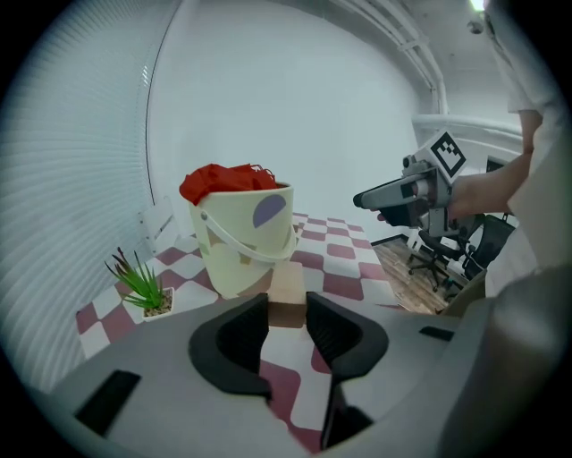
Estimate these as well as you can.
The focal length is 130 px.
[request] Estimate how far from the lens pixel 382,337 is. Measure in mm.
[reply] 43 millimeters
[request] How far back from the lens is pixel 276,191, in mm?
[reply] 167 millimeters
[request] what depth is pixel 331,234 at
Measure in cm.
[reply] 48.5 centimeters
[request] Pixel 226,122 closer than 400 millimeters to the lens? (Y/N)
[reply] N
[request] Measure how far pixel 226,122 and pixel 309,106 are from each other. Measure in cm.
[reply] 62.0 centimeters
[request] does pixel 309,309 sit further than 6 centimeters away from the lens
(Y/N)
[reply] Y
